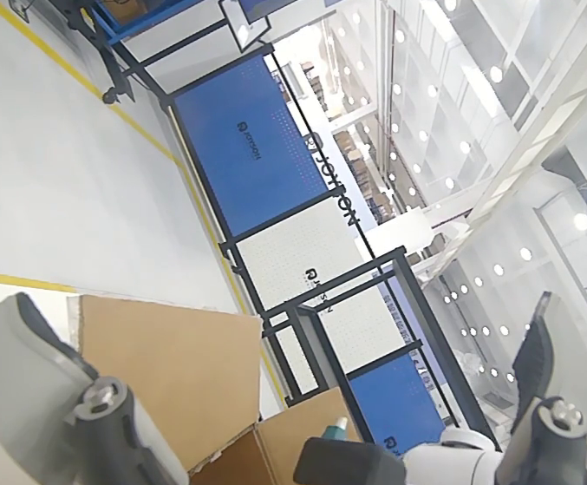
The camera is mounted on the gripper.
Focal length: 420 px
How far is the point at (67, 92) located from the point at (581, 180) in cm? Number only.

633

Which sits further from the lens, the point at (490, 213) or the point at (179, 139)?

point at (490, 213)

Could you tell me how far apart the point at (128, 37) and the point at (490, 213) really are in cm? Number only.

619

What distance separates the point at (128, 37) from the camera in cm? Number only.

334

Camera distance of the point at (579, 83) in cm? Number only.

476

